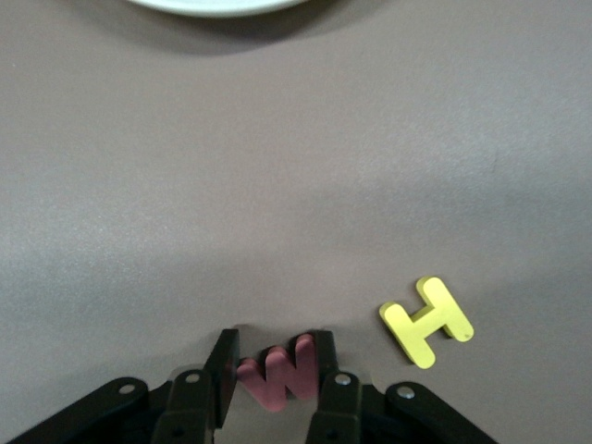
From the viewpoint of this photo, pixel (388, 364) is 16.2 cm away.
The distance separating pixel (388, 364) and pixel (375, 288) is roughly 3.5 cm.
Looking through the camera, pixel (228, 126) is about 16.1 cm away.
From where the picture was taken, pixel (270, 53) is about 16.1 cm away.
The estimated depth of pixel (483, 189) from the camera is 16.3 cm.
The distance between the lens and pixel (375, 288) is 16.2 cm.
